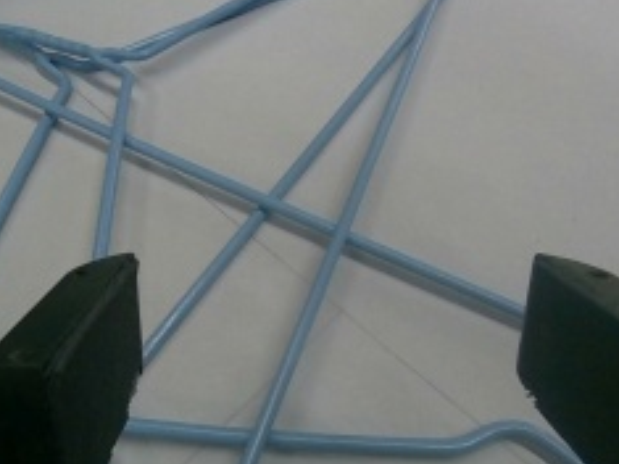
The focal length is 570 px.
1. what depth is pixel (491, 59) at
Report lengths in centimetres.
25.6 cm
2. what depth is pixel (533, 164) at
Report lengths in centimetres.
22.3 cm
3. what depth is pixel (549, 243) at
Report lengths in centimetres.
20.3 cm
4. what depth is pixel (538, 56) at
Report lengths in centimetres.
25.9 cm
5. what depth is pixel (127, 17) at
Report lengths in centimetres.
25.6 cm
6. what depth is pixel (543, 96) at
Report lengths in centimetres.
24.5 cm
